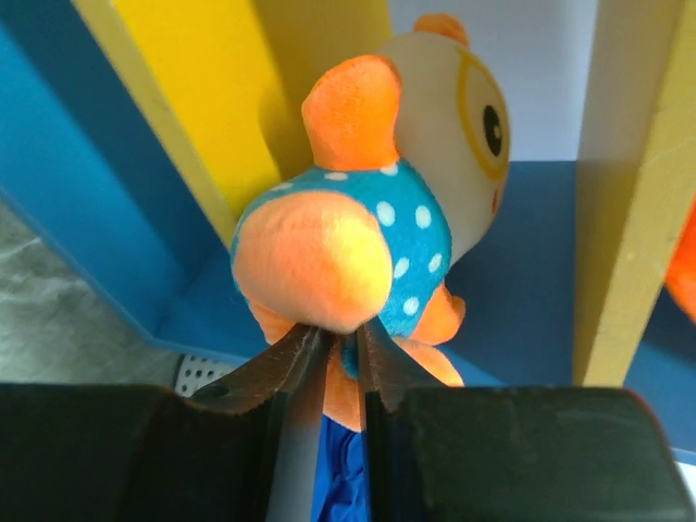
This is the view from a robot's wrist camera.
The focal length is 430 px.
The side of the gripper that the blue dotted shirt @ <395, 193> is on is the right.
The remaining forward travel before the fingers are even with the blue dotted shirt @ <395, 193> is 1 inch.
